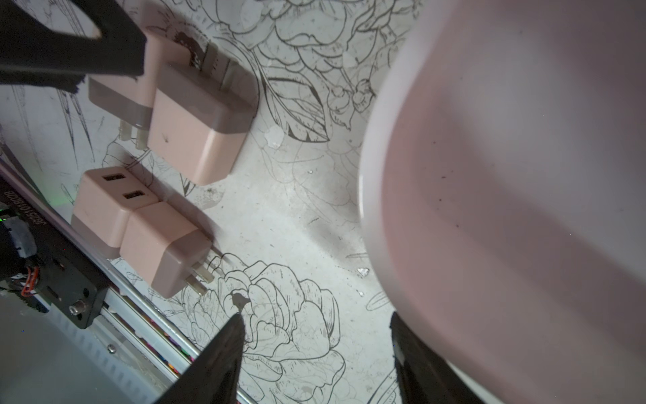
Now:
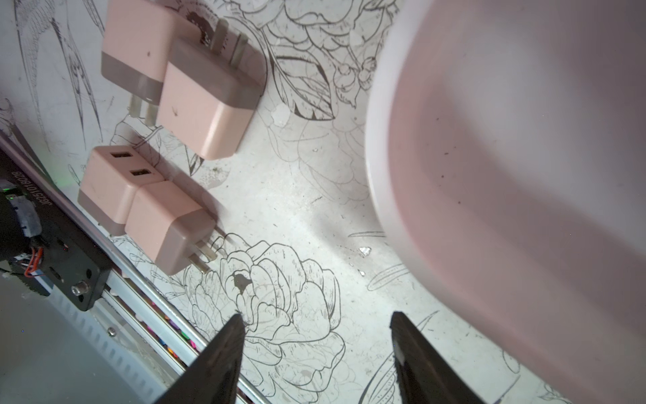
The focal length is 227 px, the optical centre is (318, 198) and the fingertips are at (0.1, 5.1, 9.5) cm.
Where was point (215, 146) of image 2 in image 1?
[207, 172]
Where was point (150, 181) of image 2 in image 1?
[143, 204]
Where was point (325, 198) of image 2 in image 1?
[322, 219]
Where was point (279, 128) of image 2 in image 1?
[273, 149]
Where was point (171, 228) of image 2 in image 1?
[166, 253]
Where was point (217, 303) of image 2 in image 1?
[216, 321]
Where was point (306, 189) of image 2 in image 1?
[302, 210]
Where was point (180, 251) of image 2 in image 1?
[176, 276]
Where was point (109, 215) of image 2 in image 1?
[103, 239]
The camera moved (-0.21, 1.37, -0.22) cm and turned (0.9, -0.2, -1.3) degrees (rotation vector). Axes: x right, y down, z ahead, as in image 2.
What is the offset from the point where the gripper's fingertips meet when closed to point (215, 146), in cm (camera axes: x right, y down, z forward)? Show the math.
In image 1: (207, 172)
Lens distortion: small
Corrected for the turn = (207, 172) rotated by (-0.9, 0.2, 1.3) degrees = (209, 173)
Shift in y = 173 - 146 = 27 px
Pixels from centre = 173 - 198 = -25 px
Depth = (focal length × move down - pixels from centre × move ahead) / shift = (227 × 1.37 - (-25) × (-0.22)) / 27 = (310.99 - 5.5) / 27 = 305.49 / 27 = 11.3 cm
Right of the camera ≈ -5.1 cm
Down from the camera ≈ -2.4 cm
Offset = (right, down, depth) - fingertips = (-5.1, -2.4, 11.3) - (0.1, 5.1, 9.5) = (-5.2, -7.5, 1.8) cm
Between the fingers? no
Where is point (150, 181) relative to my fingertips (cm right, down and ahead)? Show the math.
In image 1: (143, 204)
Lens distortion: small, but non-square pixels can throw off triangulation
Estimated depth ≈ 15.3 cm
Right of the camera = (x - centre x) × depth / focal length = (150 - 318) × 15.3 / 227 = -11.3 cm
Down from the camera = (y - centre y) × depth / focal length = (181 - 198) × 15.3 / 227 = -1.1 cm
Offset = (right, down, depth) - fingertips = (-11.3, -1.1, 15.3) - (0.1, 5.1, 9.5) = (-11.4, -6.2, 5.8) cm
Between the fingers? no
